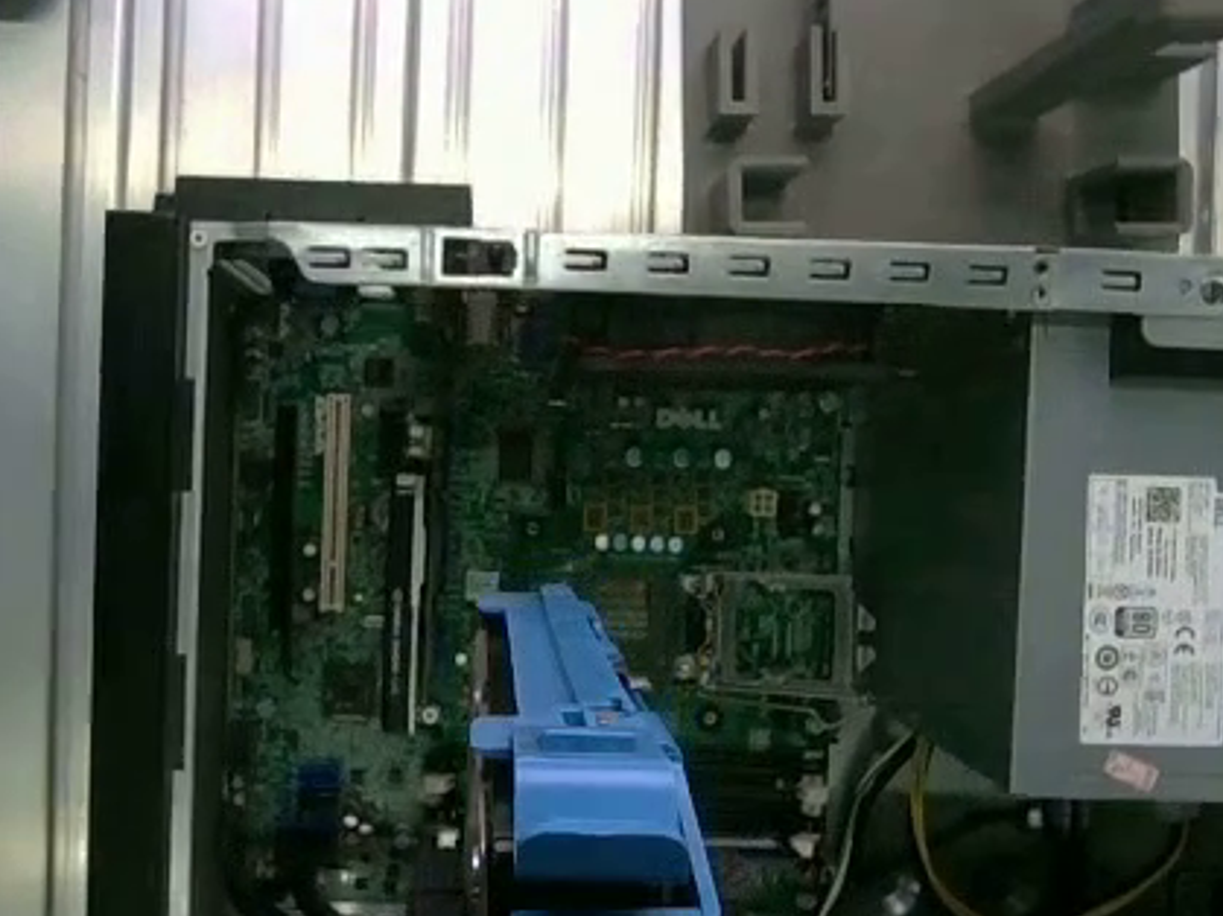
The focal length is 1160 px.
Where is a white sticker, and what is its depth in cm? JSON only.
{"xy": [1145, 590], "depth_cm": 33.0}
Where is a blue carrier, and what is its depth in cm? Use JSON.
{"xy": [576, 827], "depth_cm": 11.9}
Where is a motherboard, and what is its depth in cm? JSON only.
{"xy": [561, 535], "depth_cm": 46.9}
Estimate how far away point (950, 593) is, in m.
0.38
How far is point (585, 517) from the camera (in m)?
0.46
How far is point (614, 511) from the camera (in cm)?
46.9
